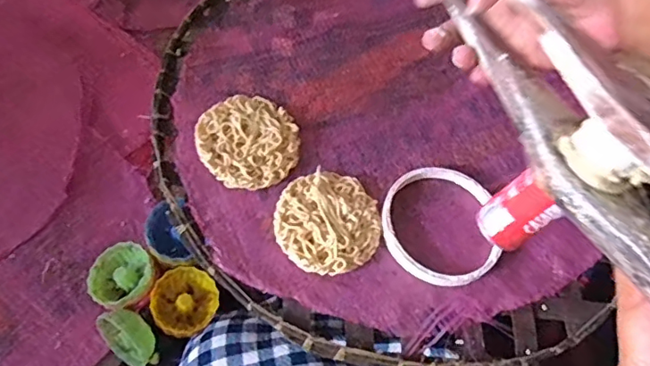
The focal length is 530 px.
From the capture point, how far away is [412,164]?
0.413 meters

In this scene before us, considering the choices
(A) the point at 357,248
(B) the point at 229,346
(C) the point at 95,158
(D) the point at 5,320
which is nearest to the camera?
(A) the point at 357,248

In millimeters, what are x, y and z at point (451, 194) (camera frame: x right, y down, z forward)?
(95, 8, 404)

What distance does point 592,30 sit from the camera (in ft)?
0.965

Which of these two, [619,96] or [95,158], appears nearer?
[619,96]

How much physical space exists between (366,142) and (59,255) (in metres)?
0.349

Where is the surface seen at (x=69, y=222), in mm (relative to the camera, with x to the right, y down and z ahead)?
(-273, 42, 564)

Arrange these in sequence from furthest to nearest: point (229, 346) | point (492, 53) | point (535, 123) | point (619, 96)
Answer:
1. point (229, 346)
2. point (492, 53)
3. point (535, 123)
4. point (619, 96)

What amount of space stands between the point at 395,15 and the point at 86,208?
0.380 m

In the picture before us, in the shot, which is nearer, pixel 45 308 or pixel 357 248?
pixel 357 248

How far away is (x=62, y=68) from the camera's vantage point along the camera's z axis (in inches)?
25.60

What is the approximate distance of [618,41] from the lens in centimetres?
29.0

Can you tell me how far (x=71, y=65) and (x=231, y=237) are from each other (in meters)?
0.427

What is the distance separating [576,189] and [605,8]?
9.8 centimetres

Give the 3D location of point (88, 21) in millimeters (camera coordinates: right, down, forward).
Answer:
(-306, -209, 688)

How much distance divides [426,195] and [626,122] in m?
0.164

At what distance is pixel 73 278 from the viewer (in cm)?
53.9

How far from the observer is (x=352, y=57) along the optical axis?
0.455m

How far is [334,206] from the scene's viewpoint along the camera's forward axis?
14.64 inches

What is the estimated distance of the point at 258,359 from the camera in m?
0.388

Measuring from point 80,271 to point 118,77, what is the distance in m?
0.251

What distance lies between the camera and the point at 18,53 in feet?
2.131
